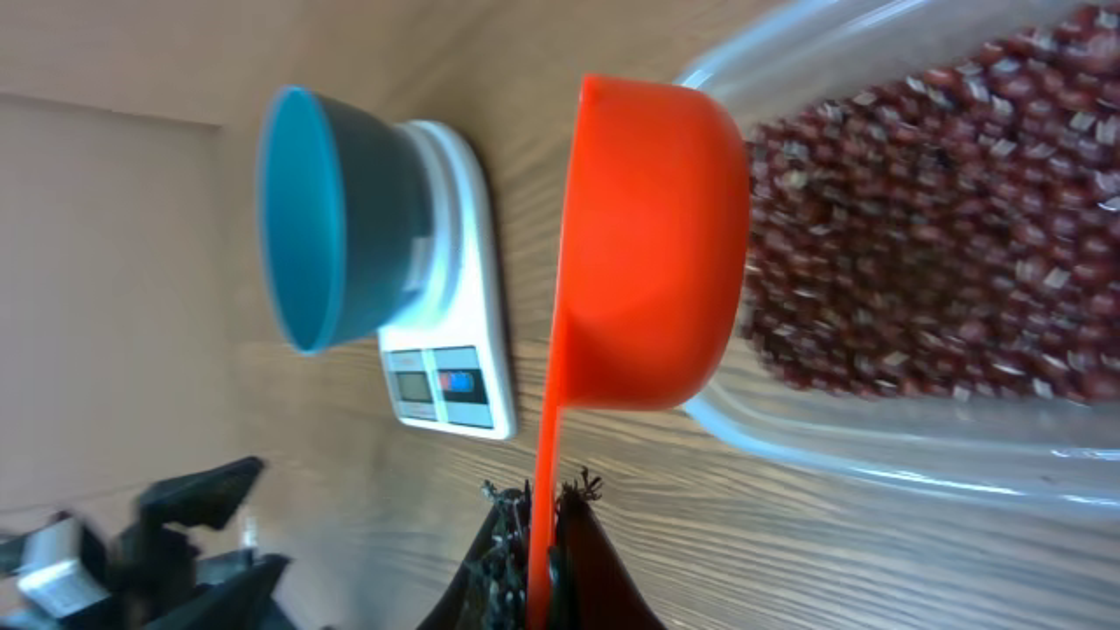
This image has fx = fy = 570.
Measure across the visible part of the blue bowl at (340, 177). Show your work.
Real size ≈ 13.8 cm
Edge pixels: (334, 99), (355, 338)
Size in the image = √((355 - 334)² + (338 - 99)²) = 240 px
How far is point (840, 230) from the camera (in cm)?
17.3
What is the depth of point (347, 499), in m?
0.620
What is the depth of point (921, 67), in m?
0.154
